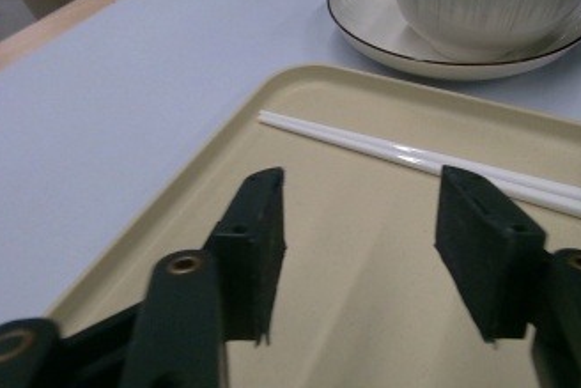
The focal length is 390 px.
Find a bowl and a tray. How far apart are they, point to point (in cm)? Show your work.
Bowl: pixel (482, 9), depth ~ 19.2 cm
Tray: pixel (372, 325), depth ~ 15.3 cm
Offset in the image plane ~ 15.5 cm
Depth offset = 19.2 - 15.3 = 3.9 cm
Straight-line distance = sqrt(offset in the image plane**2 + depth offset**2) = sqrt(15.5**2 + 3.9**2) = 16.0 cm
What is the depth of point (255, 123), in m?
0.232
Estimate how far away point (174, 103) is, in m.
0.255
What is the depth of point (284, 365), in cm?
14.6
